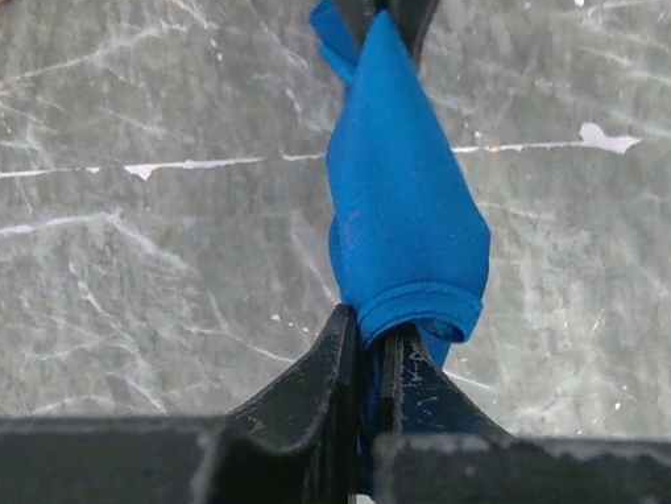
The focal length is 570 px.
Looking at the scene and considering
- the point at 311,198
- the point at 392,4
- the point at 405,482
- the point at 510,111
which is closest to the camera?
the point at 405,482

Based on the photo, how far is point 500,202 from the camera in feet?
1.07

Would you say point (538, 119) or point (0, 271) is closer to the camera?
point (538, 119)

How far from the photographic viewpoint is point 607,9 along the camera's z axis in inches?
12.14

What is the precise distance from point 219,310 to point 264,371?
0.05 meters

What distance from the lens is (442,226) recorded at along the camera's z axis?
135mm

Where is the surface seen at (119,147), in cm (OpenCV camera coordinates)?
(-14.5, -7.1, 40.4)

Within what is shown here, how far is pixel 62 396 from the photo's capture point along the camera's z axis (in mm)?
414

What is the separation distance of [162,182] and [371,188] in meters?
0.28

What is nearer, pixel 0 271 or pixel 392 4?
pixel 392 4

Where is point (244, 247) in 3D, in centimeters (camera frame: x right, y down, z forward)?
(-5.7, -0.3, 37.5)

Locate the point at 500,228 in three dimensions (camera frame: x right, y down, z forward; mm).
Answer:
(97, -14, 326)

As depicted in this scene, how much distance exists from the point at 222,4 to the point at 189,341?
22.2cm

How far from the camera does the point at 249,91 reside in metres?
0.38

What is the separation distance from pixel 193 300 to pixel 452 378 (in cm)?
17.5

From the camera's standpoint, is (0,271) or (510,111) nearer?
(510,111)

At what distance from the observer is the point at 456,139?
1.094 ft

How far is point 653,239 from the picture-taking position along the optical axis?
299mm

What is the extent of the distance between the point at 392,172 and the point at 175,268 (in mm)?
273

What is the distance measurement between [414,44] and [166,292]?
0.25 metres

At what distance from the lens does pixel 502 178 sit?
0.33 meters

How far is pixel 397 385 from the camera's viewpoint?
0.09 m

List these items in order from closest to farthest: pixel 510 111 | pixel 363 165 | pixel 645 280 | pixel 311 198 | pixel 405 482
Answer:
pixel 405 482 < pixel 363 165 < pixel 645 280 < pixel 510 111 < pixel 311 198
